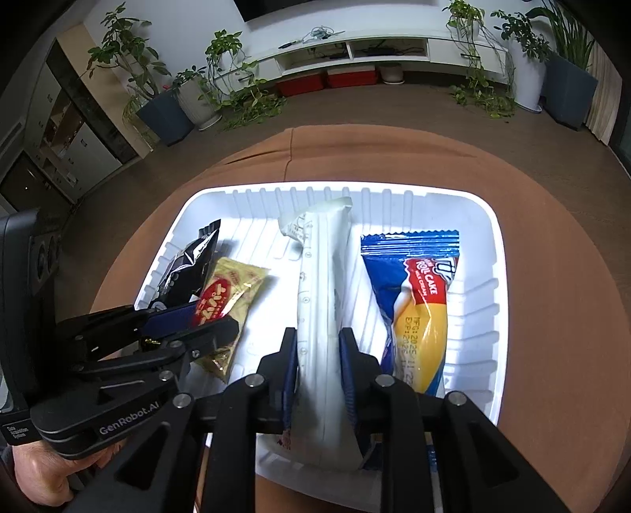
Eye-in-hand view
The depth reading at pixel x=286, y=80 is 1372 millimetres.
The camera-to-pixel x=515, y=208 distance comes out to 154 millimetres.
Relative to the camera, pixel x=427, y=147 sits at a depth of 212 millimetres.
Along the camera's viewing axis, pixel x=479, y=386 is 95 millimetres out.
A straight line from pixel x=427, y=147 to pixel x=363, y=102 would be 1372 millimetres long.
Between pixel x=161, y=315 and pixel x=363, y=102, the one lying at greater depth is pixel x=363, y=102.
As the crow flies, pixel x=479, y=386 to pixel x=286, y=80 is 1999 millimetres.
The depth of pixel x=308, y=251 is 135 millimetres.
